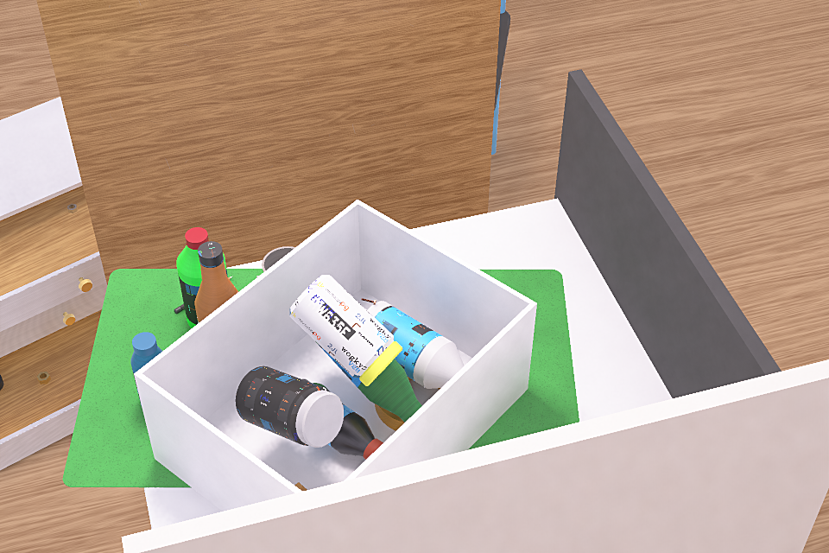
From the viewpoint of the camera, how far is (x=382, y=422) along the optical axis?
164.7cm

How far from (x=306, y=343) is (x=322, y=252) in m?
0.14

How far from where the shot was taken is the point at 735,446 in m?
1.24

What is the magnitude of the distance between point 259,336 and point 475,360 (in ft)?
1.04

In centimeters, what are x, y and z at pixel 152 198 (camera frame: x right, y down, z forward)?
(-45.0, -13.4, 215.1)

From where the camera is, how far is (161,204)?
7.106 feet

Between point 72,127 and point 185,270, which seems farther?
point 72,127

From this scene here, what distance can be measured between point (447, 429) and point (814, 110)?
2443mm

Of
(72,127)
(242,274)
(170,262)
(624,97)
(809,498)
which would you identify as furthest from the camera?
(624,97)

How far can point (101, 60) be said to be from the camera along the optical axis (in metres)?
1.93

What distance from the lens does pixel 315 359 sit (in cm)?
172.2

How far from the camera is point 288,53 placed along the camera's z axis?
79.76 inches

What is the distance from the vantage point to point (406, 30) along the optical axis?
2.06 meters

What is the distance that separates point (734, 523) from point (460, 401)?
1.164ft

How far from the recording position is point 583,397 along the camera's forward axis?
1.68 meters

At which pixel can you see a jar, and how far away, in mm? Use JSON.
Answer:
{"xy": [344, 329], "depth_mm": 1516}

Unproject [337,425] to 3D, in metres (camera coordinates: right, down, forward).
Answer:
(-0.093, 0.179, 1.508)

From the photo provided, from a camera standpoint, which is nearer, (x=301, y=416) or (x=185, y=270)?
(x=301, y=416)
